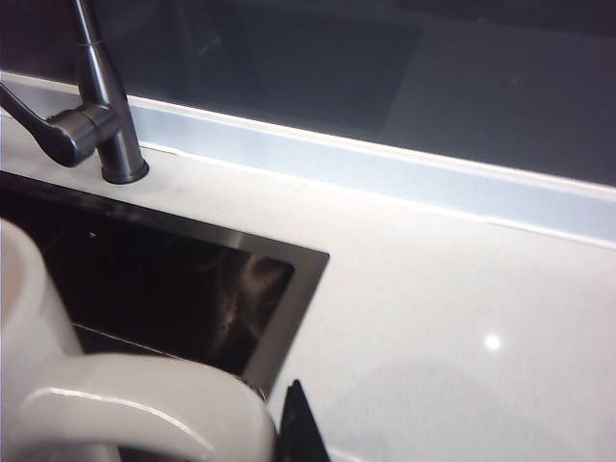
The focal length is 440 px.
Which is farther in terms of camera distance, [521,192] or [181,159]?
[181,159]

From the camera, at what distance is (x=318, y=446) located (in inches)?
3.10

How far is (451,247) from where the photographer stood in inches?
16.24

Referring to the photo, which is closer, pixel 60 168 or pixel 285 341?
pixel 285 341

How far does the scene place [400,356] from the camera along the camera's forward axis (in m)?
0.322

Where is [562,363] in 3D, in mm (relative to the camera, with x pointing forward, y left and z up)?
(322, -182, -98)

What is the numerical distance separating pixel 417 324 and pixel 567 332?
0.385ft

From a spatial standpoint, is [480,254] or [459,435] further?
[480,254]

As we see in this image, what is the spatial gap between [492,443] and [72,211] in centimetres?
41.1

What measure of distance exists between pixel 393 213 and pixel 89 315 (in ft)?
0.953

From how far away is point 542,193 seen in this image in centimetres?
40.7

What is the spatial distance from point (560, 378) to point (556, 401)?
0.066 ft

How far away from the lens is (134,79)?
0.486 meters

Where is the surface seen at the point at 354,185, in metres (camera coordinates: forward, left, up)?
(0.465, -0.044, 0.047)

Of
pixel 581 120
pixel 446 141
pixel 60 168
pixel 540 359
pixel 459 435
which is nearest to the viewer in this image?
pixel 459 435

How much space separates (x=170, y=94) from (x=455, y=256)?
34.6 centimetres

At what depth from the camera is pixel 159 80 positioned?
1.565 ft

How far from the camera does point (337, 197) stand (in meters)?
0.465

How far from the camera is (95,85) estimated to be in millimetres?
406

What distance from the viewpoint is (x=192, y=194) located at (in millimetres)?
461

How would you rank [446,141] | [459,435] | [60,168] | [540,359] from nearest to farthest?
[459,435] → [540,359] → [446,141] → [60,168]

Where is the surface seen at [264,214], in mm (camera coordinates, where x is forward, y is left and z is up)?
(440, 50, 16)

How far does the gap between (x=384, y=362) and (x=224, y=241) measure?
0.584 ft
